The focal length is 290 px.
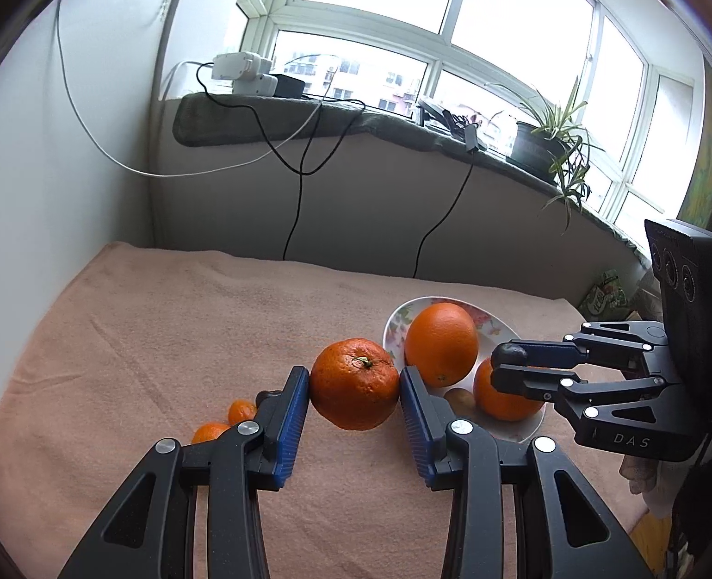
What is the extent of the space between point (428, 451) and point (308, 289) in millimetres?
252

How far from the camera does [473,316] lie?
0.985ft

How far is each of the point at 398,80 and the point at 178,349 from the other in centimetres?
123.5

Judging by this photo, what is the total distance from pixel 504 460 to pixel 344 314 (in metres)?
0.235

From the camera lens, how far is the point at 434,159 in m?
0.417

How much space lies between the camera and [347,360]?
10.8 centimetres

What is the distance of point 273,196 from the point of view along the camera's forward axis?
0.414 meters

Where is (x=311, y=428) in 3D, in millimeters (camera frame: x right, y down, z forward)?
(-32, 100, 186)

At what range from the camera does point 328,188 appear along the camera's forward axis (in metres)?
0.420

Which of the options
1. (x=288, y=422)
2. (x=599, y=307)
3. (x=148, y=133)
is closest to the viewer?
(x=288, y=422)

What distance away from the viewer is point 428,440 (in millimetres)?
70

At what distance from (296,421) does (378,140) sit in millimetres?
408

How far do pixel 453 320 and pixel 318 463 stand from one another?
0.147 metres

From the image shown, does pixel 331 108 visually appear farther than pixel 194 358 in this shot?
Yes

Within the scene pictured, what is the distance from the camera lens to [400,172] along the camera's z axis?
42.2 cm

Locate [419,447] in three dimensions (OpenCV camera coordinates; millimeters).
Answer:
(20, 49, 77)

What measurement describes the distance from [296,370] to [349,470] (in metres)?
0.107

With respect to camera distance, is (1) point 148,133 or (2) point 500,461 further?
(1) point 148,133

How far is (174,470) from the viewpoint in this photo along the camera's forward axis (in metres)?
0.052

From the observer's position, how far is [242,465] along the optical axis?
0.193 ft

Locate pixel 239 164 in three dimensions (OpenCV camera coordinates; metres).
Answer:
(-0.175, -0.191, 0.376)

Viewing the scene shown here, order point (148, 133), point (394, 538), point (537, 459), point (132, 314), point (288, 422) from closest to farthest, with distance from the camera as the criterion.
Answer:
point (537, 459) < point (288, 422) < point (394, 538) < point (132, 314) < point (148, 133)

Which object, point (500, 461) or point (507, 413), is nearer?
point (500, 461)
